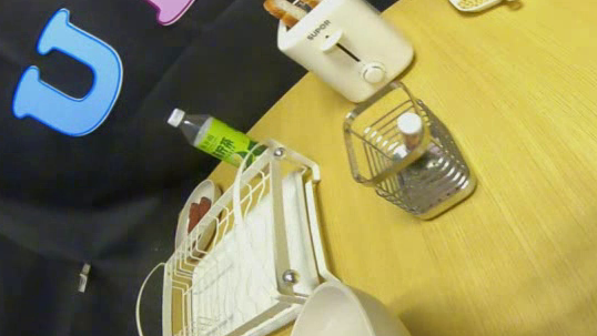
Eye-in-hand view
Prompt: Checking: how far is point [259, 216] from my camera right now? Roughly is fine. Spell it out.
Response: Twenty-three inches.

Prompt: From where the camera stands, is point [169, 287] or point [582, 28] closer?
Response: Point [582, 28].

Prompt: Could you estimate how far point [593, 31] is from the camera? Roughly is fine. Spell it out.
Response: Ten inches.

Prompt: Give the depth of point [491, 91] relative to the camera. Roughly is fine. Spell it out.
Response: Thirteen inches.

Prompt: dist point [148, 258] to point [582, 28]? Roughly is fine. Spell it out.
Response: Fifty-one inches.

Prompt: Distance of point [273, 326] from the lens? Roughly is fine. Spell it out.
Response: Sixteen inches.

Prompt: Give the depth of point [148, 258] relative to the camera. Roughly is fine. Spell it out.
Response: Forty-five inches.

